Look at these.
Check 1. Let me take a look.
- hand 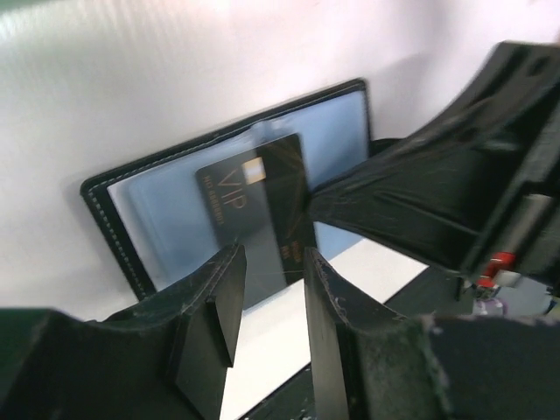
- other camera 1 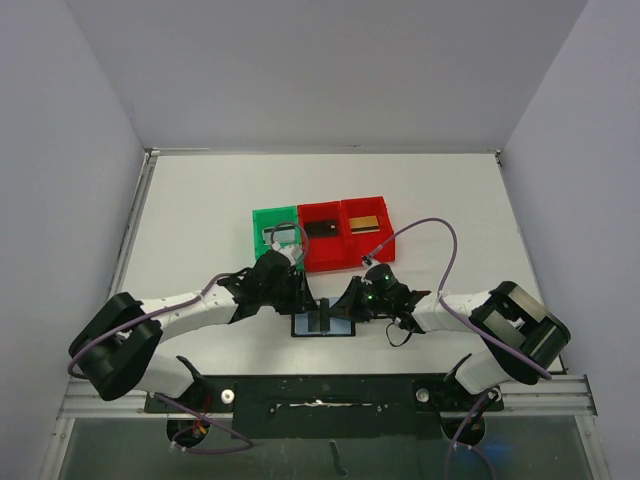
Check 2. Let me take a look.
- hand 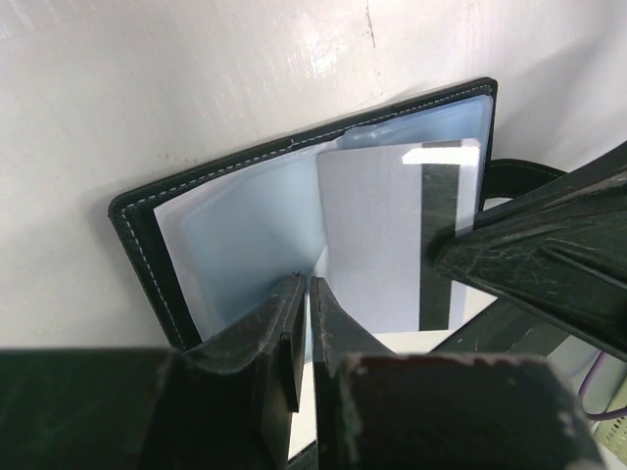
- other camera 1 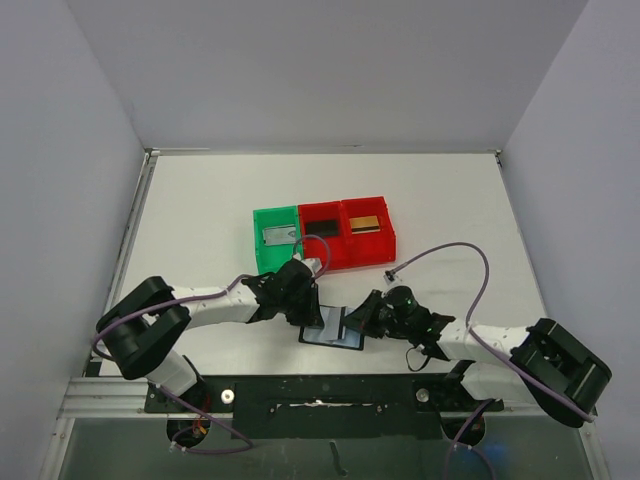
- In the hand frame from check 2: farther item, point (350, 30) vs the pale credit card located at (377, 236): the pale credit card located at (377, 236)
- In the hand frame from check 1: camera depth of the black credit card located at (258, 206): 0.170m
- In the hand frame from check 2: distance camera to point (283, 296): 0.115m
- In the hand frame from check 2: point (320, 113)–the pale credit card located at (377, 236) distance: 0.049m
